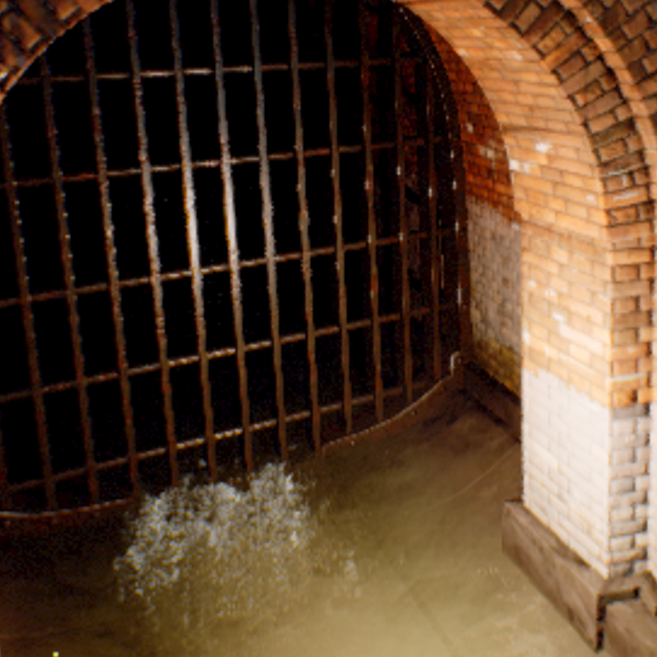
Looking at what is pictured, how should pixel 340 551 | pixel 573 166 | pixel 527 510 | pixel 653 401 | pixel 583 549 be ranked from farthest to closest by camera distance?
pixel 340 551, pixel 527 510, pixel 583 549, pixel 653 401, pixel 573 166

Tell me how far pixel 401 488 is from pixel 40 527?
2.75 meters

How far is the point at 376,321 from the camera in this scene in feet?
23.0

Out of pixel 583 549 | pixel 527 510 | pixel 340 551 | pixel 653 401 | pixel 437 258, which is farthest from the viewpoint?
pixel 437 258

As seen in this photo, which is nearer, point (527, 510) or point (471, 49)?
point (471, 49)

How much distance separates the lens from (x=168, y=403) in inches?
261

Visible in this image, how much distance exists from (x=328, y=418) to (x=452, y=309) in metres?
1.63

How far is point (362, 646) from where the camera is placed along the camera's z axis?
17.9 ft

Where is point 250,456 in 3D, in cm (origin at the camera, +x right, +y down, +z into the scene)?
(-60, 100, 704)

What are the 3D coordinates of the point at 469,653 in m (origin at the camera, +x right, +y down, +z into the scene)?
(0.90, 1.89, 5.14)

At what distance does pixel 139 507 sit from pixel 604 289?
4.24 meters

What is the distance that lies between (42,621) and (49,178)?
9.56 feet

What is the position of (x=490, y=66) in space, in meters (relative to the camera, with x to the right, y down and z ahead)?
(0.93, -1.49, 4.15)

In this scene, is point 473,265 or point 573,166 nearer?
point 573,166

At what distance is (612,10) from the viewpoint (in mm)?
3455

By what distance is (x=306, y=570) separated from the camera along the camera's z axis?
617cm

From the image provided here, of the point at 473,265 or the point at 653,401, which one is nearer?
the point at 653,401

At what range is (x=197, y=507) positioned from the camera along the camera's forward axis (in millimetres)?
6978

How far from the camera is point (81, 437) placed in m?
8.01

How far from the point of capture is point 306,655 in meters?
5.46

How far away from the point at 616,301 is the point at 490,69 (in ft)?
4.90

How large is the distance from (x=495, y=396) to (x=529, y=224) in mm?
2491

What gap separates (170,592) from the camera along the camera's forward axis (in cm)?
613
